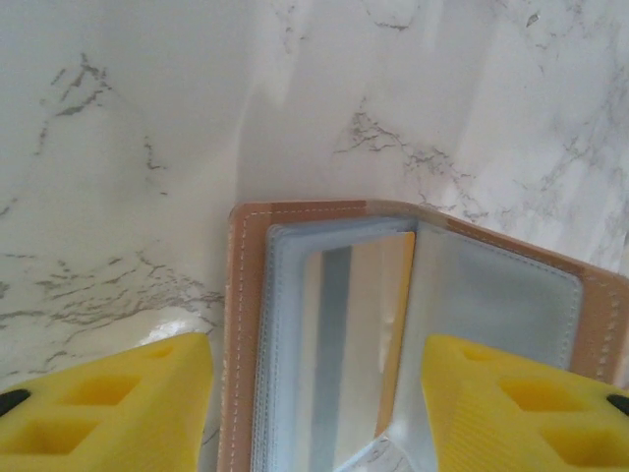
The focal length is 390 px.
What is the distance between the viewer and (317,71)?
0.117m

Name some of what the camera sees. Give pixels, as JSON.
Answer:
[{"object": "clear sleeves", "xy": [334, 325]}]

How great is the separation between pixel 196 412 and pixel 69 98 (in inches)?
2.80

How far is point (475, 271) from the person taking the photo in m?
0.127

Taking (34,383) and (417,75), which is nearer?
(34,383)

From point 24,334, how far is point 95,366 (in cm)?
2.1

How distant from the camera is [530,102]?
226mm

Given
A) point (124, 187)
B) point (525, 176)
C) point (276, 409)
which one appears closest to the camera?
point (124, 187)

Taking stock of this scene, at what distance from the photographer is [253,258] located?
104mm

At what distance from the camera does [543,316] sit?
0.109 meters

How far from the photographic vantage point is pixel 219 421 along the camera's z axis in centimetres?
12.0

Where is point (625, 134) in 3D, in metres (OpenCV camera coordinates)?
(0.333, -0.107, 0.406)

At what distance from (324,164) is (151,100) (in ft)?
0.189

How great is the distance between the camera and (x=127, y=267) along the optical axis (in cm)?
9.2

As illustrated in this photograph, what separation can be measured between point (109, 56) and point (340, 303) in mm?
86

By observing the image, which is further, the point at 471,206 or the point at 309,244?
the point at 471,206

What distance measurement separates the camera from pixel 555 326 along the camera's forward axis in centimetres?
10.7

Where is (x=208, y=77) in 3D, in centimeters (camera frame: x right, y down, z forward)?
(-2.6, -3.9, 9.5)
